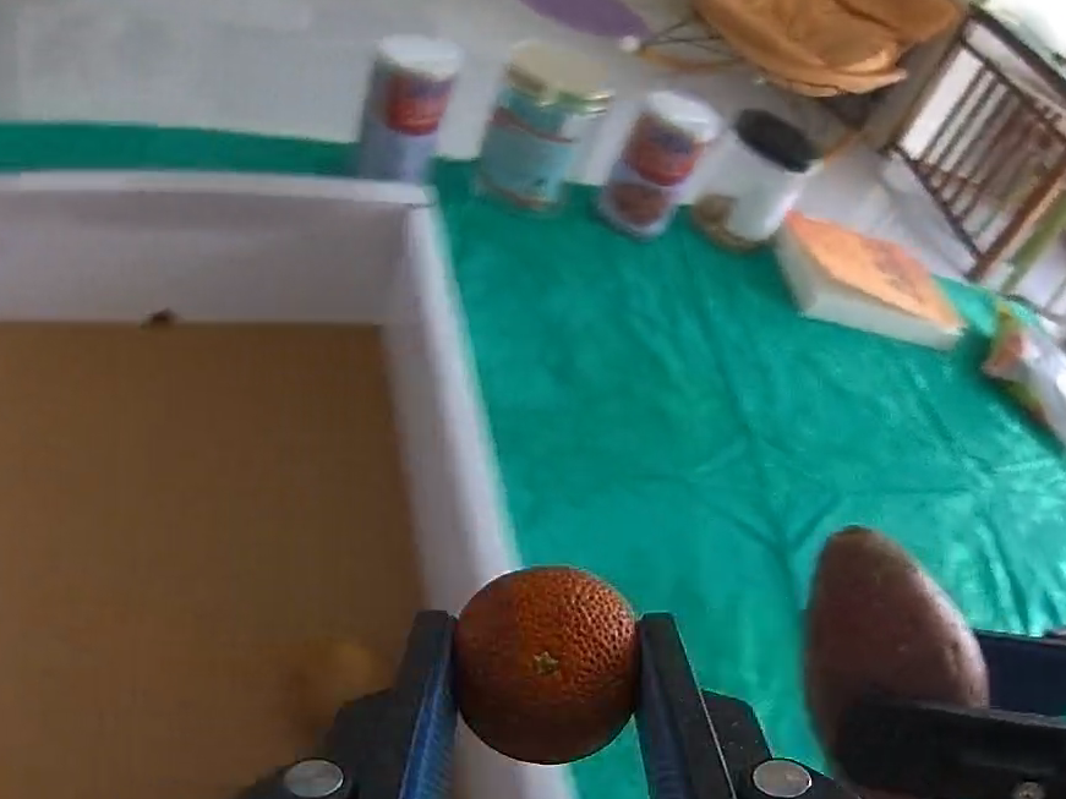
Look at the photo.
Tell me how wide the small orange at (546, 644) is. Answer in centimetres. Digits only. 2.8
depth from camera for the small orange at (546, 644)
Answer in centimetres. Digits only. 11.1
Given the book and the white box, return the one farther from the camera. book
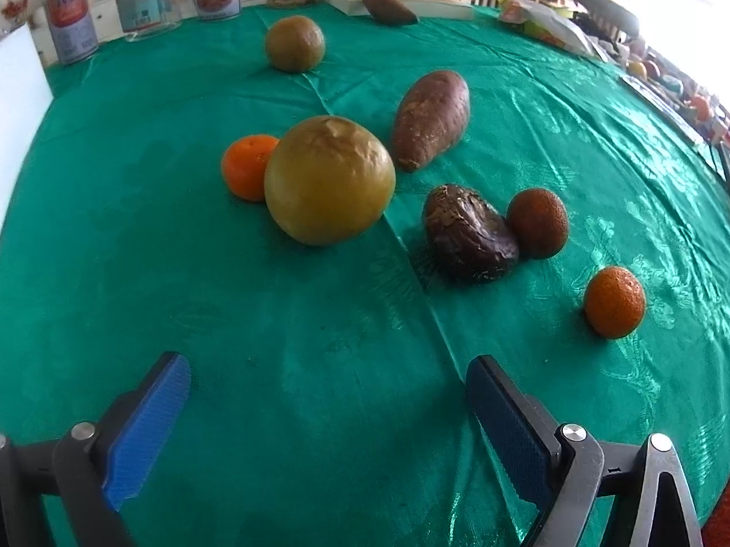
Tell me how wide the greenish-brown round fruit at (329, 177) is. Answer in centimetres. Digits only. 4.8
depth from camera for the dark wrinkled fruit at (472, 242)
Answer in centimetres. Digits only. 12.2
